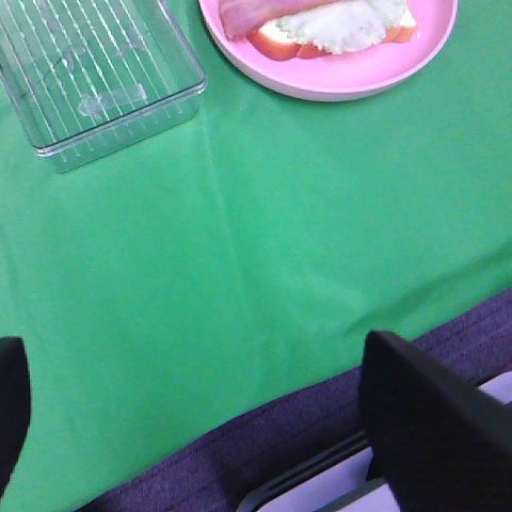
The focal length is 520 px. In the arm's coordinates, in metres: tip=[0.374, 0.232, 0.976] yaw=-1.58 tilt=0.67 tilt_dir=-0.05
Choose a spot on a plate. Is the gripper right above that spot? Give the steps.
Plate: pixel (334, 81)
Going straight down, the gripper lands at: (172, 388)
Error right in the image ≈ 0.127 m
Error up in the image ≈ 0.239 m
Image right, in the arm's axes = (cos(yaw), sin(yaw)) = (cos(-1.58), sin(-1.58)) = (-0.009, -1.000)
Image up, in the arm's axes = (-sin(yaw), cos(yaw)) = (1.000, -0.009)
Move = error right × image right + error up × image up = 0.127 × (-0.009, -1.000) + 0.239 × (1.000, -0.009) = (0.238, -0.129) m
New position = tip + move = (0.374, 0.232) + (0.238, -0.129) = (0.612, 0.103) m
Length of the move = √(0.238² + (-0.129)²) = 0.271 m
Lined up (within 0.02 m)? 0.271 ≥ 0.02, so no
